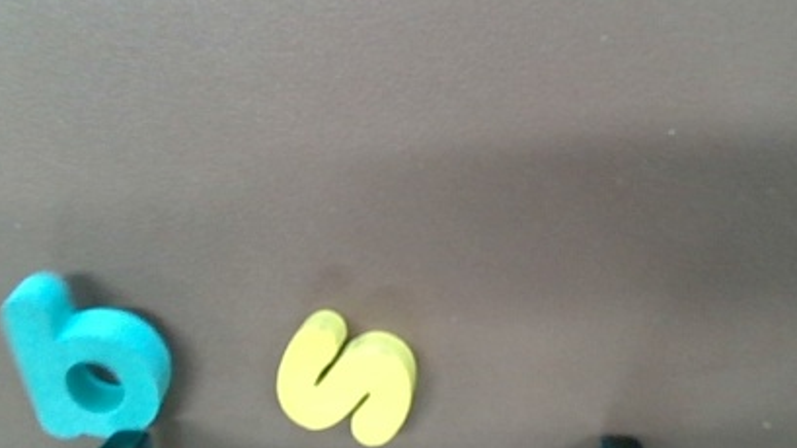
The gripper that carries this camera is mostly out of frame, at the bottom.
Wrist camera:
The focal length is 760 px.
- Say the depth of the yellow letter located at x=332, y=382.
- ~5.4 inches
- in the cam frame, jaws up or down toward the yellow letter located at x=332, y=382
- Up
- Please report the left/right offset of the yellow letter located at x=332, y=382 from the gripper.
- 0.3 inches to the left
